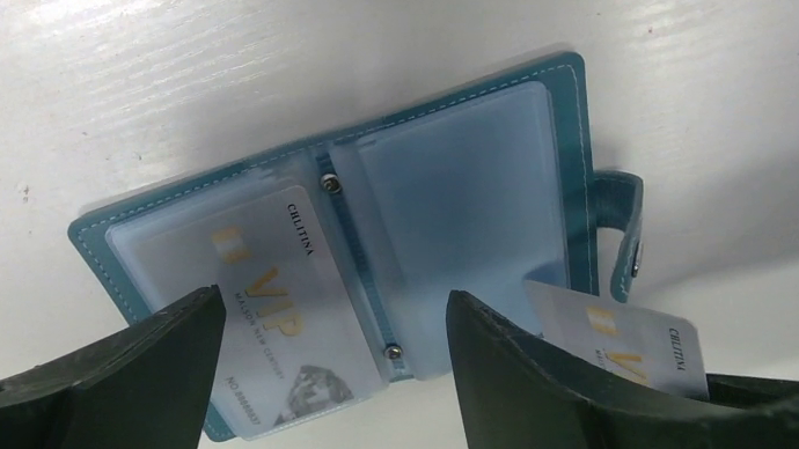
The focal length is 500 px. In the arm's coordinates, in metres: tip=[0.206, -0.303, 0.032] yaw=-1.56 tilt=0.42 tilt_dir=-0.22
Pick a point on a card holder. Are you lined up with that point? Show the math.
Card holder: pixel (411, 206)
Going straight down, the gripper lands at: (334, 279)
Offset right in the picture ≈ 0.023 m
Offset up in the picture ≈ 0.024 m
Picture right, in the arm's axes = (cos(yaw), sin(yaw)) = (cos(-1.56), sin(-1.56)) = (0.011, -1.000)
Picture up, in the arm's axes = (-sin(yaw), cos(yaw)) = (1.000, 0.011)
Move = offset right * picture right + offset up * picture up = 0.023 * (0.011, -1.000) + 0.024 * (1.000, 0.011) = (0.024, -0.023) m
Target = tip + move = (0.206, -0.303) + (0.024, -0.023) = (0.230, -0.326) m
Length of the move = sqrt(0.024^2 + (-0.023)^2) = 0.033 m
Lined up (within 0.02 m)? 0.033 >= 0.02, so no
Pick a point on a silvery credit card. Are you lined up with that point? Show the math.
Silvery credit card: pixel (639, 343)
Going straight down, the gripper lands at: (334, 279)
Offset right in the picture ≈ 0.090 m
Offset up in the picture ≈ -0.013 m
Picture right, in the arm's axes = (cos(yaw), sin(yaw)) = (cos(-1.56), sin(-1.56)) = (0.011, -1.000)
Picture up, in the arm's axes = (-sin(yaw), cos(yaw)) = (1.000, 0.011)
Move = offset right * picture right + offset up * picture up = 0.090 * (0.011, -1.000) + (-0.013) * (1.000, 0.011) = (-0.012, -0.090) m
Target = tip + move = (0.206, -0.303) + (-0.012, -0.090) = (0.194, -0.393) m
Length of the move = sqrt((-0.012)^2 + (-0.090)^2) = 0.091 m
Lined up (within 0.02 m)? 0.091 >= 0.02, so no
